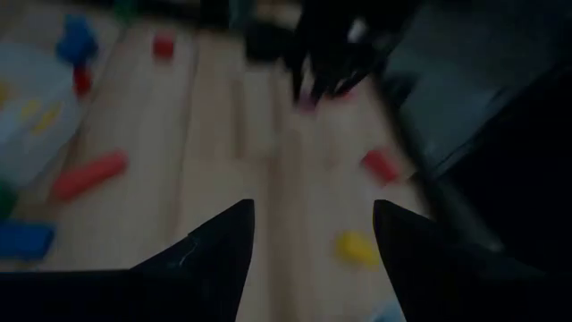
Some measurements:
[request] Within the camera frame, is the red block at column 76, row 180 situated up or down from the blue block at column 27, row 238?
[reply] Up.
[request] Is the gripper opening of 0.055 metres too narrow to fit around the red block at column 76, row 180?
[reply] No.
